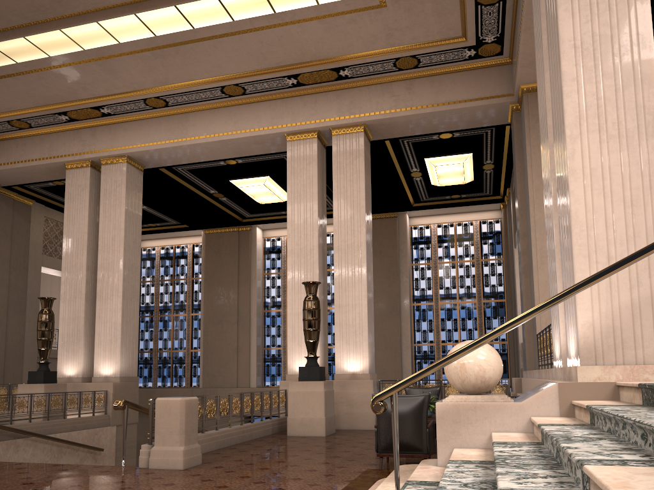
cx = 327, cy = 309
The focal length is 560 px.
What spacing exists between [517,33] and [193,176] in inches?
357

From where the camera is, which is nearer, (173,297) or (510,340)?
(510,340)

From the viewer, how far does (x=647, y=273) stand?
4319 millimetres

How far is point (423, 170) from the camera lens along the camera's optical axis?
49.6ft

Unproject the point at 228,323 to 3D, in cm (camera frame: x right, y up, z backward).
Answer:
(-344, -48, -1962)

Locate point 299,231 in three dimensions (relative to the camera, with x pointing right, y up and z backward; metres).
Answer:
(-0.60, 1.67, -12.07)

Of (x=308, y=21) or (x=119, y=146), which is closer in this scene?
(x=308, y=21)

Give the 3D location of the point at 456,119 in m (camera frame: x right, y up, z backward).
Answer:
(2.71, 3.98, -11.77)

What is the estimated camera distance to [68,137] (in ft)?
45.3

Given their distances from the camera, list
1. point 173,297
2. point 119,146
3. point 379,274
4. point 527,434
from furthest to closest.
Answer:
point 173,297 → point 379,274 → point 119,146 → point 527,434

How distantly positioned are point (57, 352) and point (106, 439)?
6.75 metres

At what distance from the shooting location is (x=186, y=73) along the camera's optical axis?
11.7 m

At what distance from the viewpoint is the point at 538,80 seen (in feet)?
20.6

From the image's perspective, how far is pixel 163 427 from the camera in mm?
6549

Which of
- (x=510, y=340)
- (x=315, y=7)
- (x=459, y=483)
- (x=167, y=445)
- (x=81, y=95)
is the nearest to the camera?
(x=459, y=483)

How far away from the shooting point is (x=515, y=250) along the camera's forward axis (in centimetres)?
1543

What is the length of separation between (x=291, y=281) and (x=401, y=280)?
6997 mm

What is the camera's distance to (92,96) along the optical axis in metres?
12.5

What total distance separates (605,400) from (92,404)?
1070 centimetres

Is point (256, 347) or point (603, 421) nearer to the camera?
point (603, 421)

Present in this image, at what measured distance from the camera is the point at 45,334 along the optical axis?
1188cm

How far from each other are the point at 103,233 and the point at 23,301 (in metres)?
4.75

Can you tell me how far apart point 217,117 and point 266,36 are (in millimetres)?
2780
